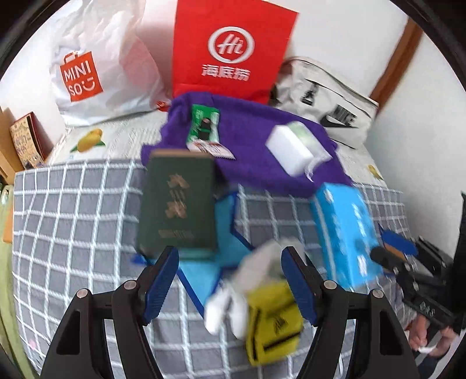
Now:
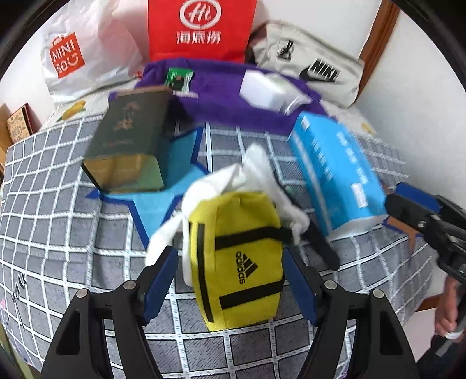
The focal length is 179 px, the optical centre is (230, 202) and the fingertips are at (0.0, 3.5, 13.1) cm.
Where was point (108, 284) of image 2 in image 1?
[169, 343]
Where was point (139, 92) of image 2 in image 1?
[180, 156]
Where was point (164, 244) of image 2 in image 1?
[219, 313]
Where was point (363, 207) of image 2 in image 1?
[363, 274]
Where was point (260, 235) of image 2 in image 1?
[291, 302]
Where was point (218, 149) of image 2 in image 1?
[253, 218]
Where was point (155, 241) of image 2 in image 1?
[212, 311]
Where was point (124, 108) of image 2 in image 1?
[170, 183]
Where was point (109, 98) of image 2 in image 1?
[141, 151]
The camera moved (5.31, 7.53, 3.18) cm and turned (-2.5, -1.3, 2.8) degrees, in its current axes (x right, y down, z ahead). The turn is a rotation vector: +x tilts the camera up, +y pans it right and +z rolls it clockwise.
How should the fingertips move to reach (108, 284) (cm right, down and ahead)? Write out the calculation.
Same point in image 1: (169, 343)
Lens distortion: too large to triangulate
Estimated depth ≈ 12.5 cm
Right of the camera ≈ -11.2 cm
Down from the camera ≈ 7.5 cm
Offset = (right, down, depth) - fingertips = (-11.2, 7.5, 12.5) - (0.0, 3.5, 13.1) = (-11.2, 4.0, -0.6) cm
Between the fingers? no
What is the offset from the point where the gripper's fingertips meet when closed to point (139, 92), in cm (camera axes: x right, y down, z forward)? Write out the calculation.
Same point in image 1: (180, 156)
Lens distortion: too large to triangulate
Estimated depth ≈ 16.7 cm
Right of the camera ≈ -11.0 cm
Down from the camera ≈ -13.4 cm
Offset = (right, down, depth) - fingertips = (-11.0, -13.4, 16.7) - (0.0, 3.5, 13.1) = (-11.0, -16.9, 3.6) cm
Between the fingers? no
